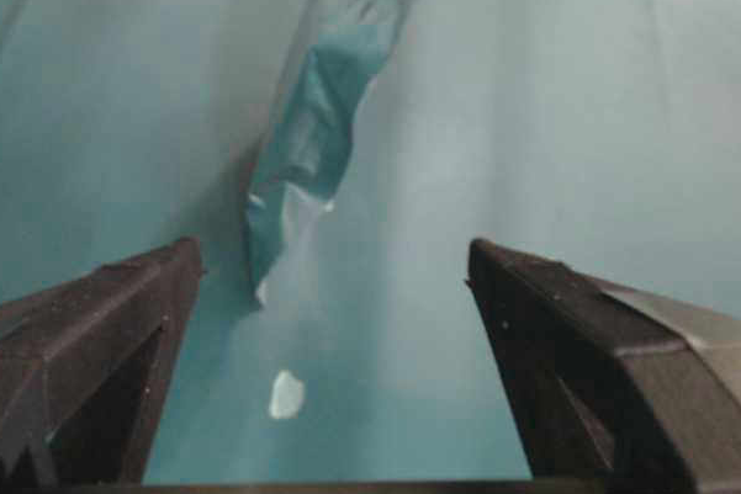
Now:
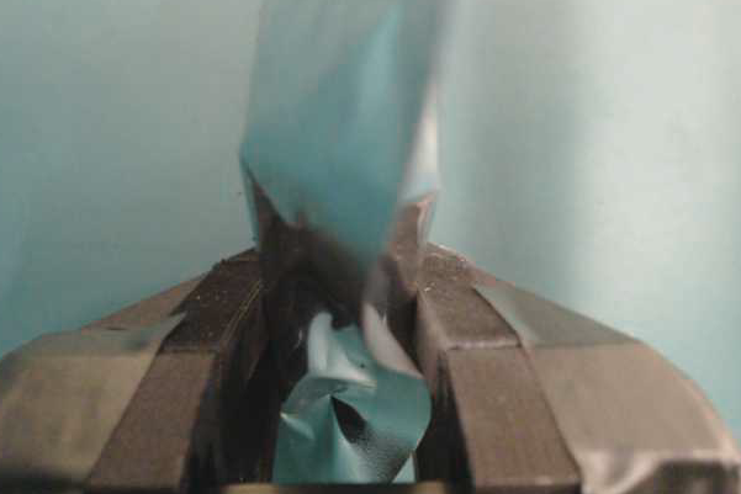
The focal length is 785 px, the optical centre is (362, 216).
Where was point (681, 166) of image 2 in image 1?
[466, 157]
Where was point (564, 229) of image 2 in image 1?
[397, 179]
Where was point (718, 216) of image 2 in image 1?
[482, 184]
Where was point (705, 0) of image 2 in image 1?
[493, 76]
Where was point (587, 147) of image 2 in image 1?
[415, 141]
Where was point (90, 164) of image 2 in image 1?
[141, 114]
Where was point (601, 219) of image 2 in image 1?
[418, 177]
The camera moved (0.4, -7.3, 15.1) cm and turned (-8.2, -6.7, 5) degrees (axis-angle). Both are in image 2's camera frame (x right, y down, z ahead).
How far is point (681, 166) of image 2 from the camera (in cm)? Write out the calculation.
Same point in image 1: (466, 157)
Lens distortion: small
Corrected for the turn = (466, 157) rotated by (8.2, 6.7, -5) degrees = (554, 26)
Parallax in y = 26 − 166 = -140 px
Pixels from centre = 26 − 216 = -190 px
Depth = (focal length × move down − pixels from centre × move ahead) ÷ parallax = (785 × (-7.3) − (-190) × 15.1) ÷ (-140) = (-5730.5 − (-2869)) ÷ (-140) = -2861.5 ÷ (-140) = 20.4 cm
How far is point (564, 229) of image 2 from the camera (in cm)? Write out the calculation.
Same point in image 1: (397, 179)
Lens distortion: small
Corrected for the turn = (397, 179) rotated by (8.2, 6.7, -5) degrees = (483, 57)
Parallax in y = 57 − 229 = -172 px
Pixels from centre = 57 − 216 = -159 px
Depth = (focal length × move down − pixels from centre × move ahead) ÷ parallax = (785 × (-7.3) − (-159) × 15.1) ÷ (-172) = (-5730.5 − (-2400.9)) ÷ (-172) = -3329.6 ÷ (-172) = 19.4 cm
